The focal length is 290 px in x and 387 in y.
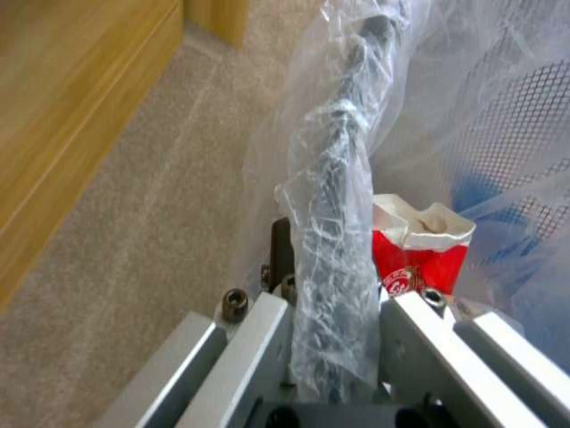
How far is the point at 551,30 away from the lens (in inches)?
5.68

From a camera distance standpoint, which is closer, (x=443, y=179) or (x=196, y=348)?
(x=196, y=348)

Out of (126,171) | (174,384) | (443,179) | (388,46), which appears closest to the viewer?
(174,384)

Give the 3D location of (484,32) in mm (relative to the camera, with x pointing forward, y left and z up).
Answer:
(161, -114, 77)

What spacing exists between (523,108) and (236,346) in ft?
0.658

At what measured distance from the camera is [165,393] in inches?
2.63

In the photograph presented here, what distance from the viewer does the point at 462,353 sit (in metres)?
0.070

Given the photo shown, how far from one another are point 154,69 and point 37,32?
181 millimetres

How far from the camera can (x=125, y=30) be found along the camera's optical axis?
1.711 feet

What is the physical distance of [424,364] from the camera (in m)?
0.076

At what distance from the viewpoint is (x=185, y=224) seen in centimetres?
51.2

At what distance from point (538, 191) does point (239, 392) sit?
21.8 centimetres

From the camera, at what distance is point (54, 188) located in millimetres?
413

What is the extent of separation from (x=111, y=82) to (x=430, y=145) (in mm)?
486

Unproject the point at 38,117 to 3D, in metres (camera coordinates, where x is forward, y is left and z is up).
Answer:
(0.412, 0.350, 0.105)

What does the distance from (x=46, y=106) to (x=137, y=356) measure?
0.305 meters

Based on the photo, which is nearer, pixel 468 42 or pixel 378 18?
pixel 378 18

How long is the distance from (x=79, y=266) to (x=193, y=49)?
432mm

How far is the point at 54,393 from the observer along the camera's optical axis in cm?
37.9

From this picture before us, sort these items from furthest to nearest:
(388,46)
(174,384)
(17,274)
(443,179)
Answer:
(17,274) > (443,179) > (388,46) > (174,384)

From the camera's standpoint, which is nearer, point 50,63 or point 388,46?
point 388,46

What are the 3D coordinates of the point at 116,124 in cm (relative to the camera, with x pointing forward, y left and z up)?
(51.4, 29.8, 12.1)

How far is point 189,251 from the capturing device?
0.497 metres
